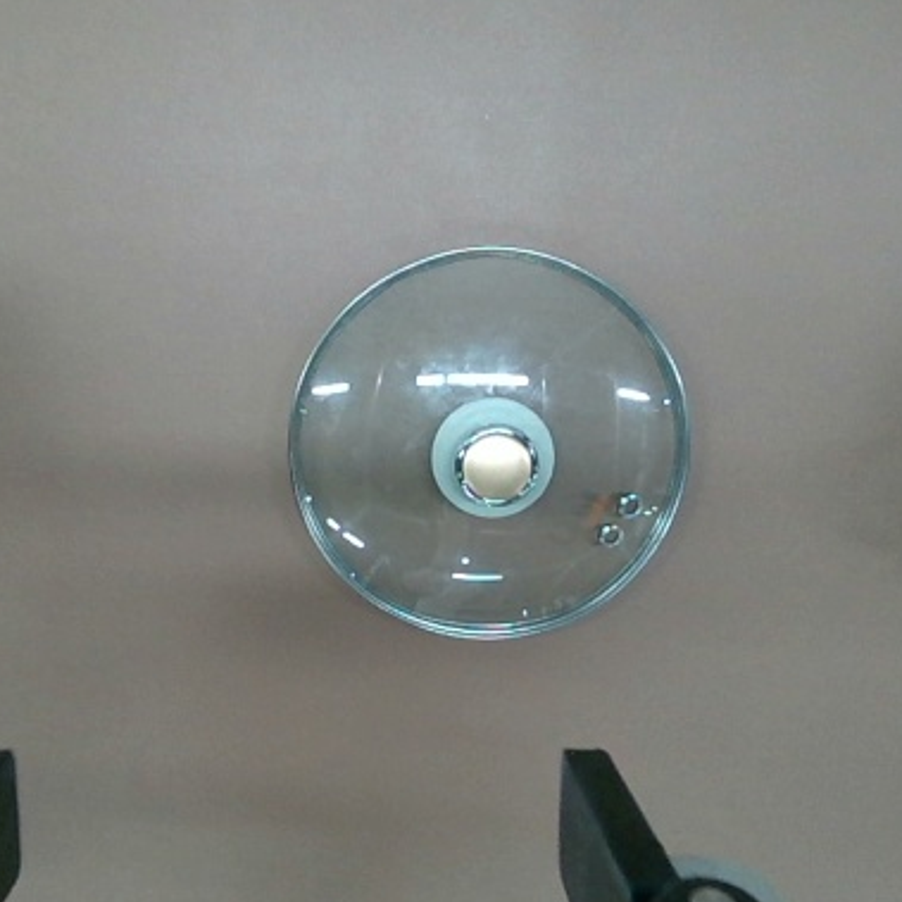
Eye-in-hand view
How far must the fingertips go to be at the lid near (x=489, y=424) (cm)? 36.5 centimeters.
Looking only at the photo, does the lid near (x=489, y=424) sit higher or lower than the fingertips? Higher.
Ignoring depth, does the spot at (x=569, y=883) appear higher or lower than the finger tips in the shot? Lower.
